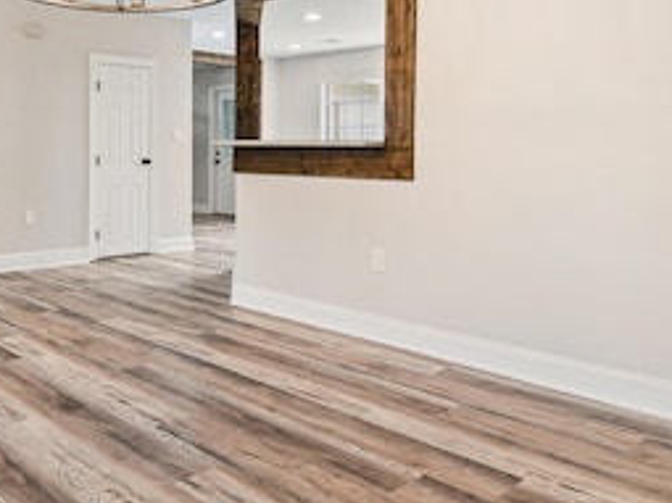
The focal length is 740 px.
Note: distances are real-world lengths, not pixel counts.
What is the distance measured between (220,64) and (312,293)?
5.91 m

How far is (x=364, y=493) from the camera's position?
256 cm

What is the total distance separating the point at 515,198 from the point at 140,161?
4393 mm

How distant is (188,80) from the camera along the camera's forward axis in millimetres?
7430

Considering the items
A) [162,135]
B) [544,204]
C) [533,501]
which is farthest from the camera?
[162,135]

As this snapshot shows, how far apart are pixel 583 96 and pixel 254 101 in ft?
7.55

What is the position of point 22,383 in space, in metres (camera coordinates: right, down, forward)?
(-1.45, 0.60, 3.34)

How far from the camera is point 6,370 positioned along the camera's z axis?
11.5 ft

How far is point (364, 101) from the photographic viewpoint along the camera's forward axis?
9.96 meters

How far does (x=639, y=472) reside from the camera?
2.89 meters

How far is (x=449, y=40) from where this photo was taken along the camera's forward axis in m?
3.94

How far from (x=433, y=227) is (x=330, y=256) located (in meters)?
0.77

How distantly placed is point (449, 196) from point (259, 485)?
2017 mm

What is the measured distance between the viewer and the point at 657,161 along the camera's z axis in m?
3.37

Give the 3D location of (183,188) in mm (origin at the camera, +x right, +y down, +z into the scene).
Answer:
(-1632, -676, 7610)

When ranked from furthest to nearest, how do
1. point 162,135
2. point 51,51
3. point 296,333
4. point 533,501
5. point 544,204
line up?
point 162,135
point 51,51
point 296,333
point 544,204
point 533,501

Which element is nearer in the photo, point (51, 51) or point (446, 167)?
point (446, 167)

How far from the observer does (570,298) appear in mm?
3680

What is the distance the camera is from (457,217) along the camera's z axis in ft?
13.2

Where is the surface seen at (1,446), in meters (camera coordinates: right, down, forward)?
(-1.24, 0.71, 2.68)

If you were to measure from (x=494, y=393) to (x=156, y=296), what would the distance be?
2658 mm

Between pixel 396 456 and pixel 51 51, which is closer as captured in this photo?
pixel 396 456

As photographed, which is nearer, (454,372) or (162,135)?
(454,372)
